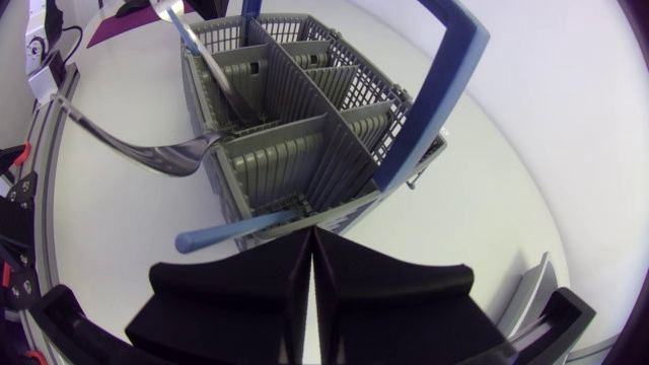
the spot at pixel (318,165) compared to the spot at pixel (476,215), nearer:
The spot at pixel (318,165)
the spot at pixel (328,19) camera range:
54.0cm
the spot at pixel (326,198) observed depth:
17.2cm
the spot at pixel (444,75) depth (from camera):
6.3cm
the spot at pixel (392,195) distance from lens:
26.5cm
